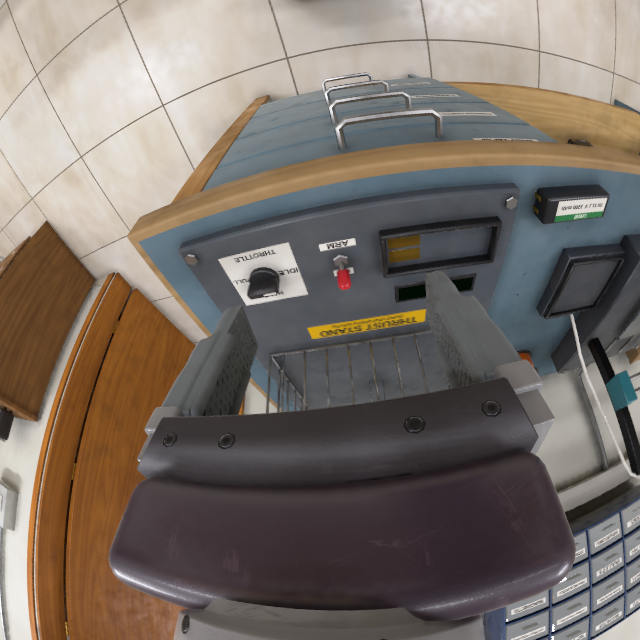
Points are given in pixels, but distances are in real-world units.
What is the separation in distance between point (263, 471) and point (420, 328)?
1.173 ft

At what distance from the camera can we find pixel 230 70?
717 millimetres

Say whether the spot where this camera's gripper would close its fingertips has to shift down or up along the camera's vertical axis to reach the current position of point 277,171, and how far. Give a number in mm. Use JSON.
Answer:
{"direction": "up", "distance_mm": 134}

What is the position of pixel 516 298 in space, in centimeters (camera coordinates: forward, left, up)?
(35.9, -28.2, 3.1)

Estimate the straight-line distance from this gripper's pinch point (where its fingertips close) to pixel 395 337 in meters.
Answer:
0.248

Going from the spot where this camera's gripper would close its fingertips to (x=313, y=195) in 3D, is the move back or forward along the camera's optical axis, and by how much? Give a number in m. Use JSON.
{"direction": "forward", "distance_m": 0.090}

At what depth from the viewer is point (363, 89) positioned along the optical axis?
547 mm

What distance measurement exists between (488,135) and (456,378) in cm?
34.6

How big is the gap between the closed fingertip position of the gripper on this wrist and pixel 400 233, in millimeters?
133

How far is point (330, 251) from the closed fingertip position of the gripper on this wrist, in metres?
0.136

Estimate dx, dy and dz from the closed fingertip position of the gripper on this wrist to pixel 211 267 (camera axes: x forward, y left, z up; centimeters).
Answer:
(13.1, 11.9, 4.9)

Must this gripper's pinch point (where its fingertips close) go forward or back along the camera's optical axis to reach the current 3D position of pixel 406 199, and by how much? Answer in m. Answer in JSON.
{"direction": "forward", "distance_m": 0.078}

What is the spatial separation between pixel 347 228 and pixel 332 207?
2.4cm

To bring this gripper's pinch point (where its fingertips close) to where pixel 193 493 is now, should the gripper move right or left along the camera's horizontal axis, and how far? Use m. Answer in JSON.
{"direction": "left", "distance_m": 0.035}

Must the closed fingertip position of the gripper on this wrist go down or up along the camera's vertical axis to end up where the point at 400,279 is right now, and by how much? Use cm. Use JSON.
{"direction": "up", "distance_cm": 3.9}

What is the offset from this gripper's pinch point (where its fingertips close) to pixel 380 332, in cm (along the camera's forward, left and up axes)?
(23.2, -7.2, -2.1)

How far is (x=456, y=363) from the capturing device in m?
0.104

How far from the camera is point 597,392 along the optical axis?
1.719 ft

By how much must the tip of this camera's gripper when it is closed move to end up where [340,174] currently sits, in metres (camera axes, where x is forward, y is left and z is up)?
(0.074, -0.009, 0.118)

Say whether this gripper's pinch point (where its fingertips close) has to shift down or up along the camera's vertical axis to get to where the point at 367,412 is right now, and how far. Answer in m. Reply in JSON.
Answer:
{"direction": "down", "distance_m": 0.025}
